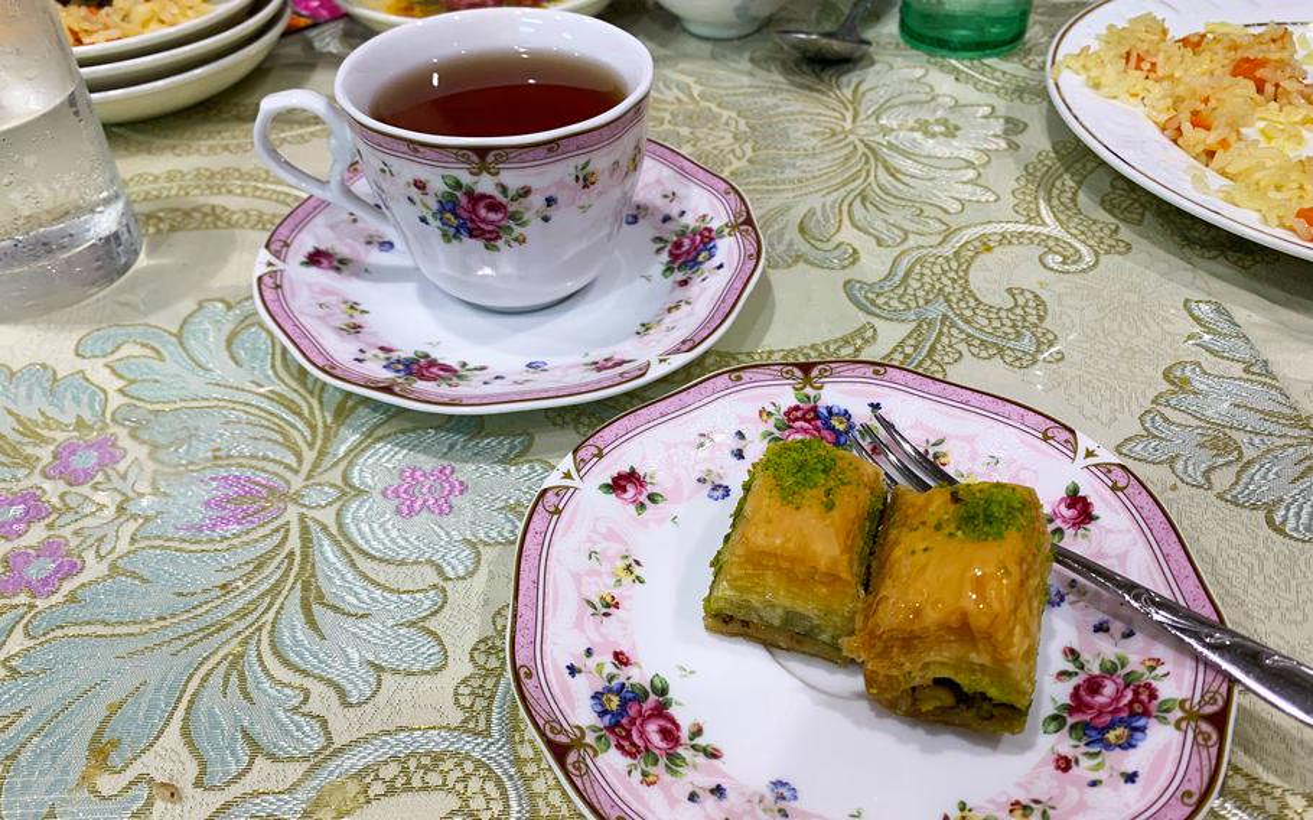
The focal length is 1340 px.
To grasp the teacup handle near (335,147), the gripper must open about 2.4cm.
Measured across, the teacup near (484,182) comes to 7.7cm.
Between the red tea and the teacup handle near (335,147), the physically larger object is the red tea.
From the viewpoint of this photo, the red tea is 37.6cm away.
